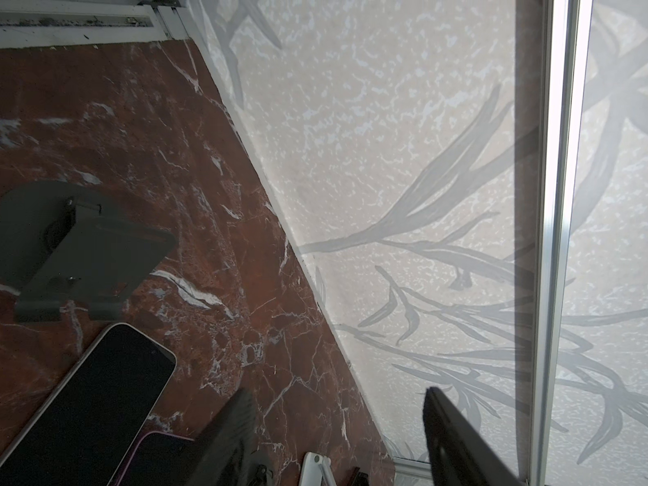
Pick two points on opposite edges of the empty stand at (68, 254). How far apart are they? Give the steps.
Actual span ≈ 10.6 cm
Edges: (29, 322), (103, 195)
Apparent span = sqrt((103 - 29)^2 + (322 - 195)^2) = 147 px
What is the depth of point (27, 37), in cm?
20.6
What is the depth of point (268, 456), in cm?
37.7
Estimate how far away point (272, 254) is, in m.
0.434
